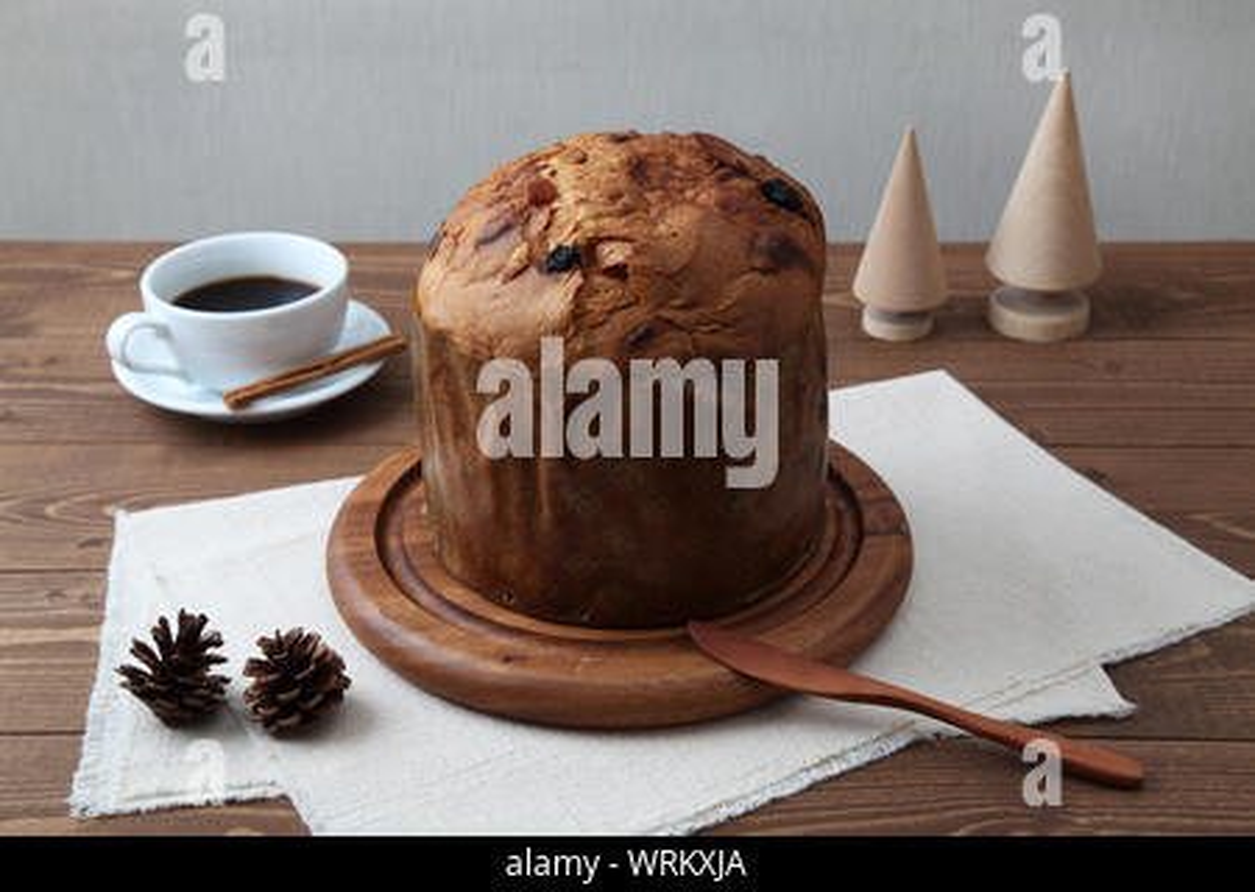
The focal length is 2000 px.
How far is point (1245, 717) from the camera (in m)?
0.843
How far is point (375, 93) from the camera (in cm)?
148.2
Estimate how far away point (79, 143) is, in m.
1.541
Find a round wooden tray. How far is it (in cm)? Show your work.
Pixel: (584, 656)
Edges: (344, 617), (896, 606)
Apparent size = √((896 - 344)² + (617 - 606)²) = 552 px
True size ≈ 24.3 cm
Depth = focal length · true size / apparent size = 2000 · 24.3 / 552 = 88.0 cm
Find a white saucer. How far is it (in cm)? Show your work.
Pixel: (266, 405)
Edges: (132, 394), (380, 360)
Apparent size = √((380 - 132)² + (394 - 360)²) = 250 px
True size ≈ 13.5 cm
Depth = focal length · true size / apparent size = 2000 · 13.5 / 250 = 108.0 cm
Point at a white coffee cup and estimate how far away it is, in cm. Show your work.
Pixel: (238, 330)
Edges: (107, 338), (347, 285)
Apparent size = √((347 - 107)² + (338 - 285)²) = 246 px
True size ≈ 13.2 cm
Depth = focal length · true size / apparent size = 2000 · 13.2 / 246 = 107.3 cm
